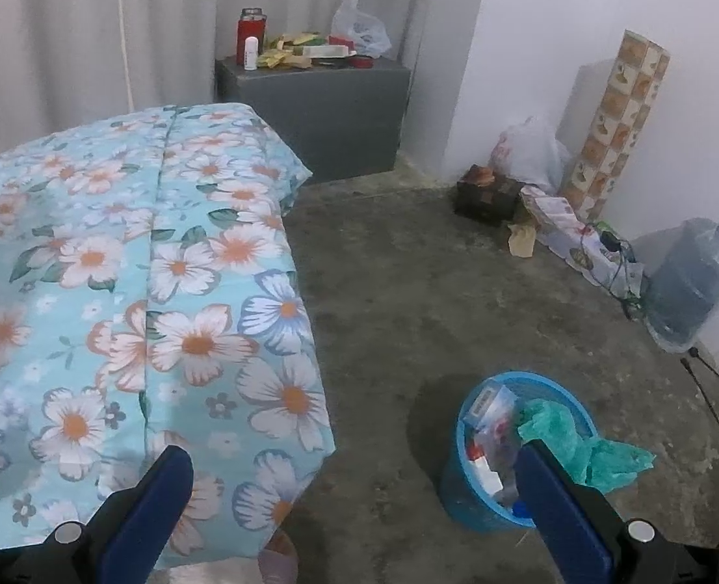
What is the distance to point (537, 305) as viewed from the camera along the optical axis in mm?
1031

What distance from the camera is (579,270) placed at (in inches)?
45.58

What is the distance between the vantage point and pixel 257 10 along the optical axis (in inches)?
37.58

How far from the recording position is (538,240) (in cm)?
124.4

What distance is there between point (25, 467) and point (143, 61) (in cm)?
120.2

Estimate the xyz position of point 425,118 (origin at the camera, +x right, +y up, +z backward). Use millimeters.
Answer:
(237, 632, -1340)

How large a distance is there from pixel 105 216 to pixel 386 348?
66.2cm

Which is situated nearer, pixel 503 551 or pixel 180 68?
pixel 503 551

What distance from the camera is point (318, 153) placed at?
1224mm

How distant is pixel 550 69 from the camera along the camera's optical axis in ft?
3.895

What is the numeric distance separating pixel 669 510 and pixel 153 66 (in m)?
1.826

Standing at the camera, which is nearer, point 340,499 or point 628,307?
point 340,499

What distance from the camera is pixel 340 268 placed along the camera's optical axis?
1.037 meters

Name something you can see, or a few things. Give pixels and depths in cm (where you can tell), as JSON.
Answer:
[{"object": "crumpled green plastic bag", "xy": [560, 438], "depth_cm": 43.6}, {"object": "bed", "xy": [95, 298], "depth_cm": 24.9}, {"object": "blue plastic waste basket", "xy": [476, 497], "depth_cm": 47.3}, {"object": "grey cabinet", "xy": [343, 110], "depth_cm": 114.7}, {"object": "water jug", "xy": [693, 285]}]

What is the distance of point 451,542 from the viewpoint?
1.940 feet

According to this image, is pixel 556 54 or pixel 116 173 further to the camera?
pixel 556 54

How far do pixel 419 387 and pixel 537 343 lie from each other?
1.160 feet

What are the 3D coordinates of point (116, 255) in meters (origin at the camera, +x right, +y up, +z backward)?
(-0.196, 0.034, -0.282)
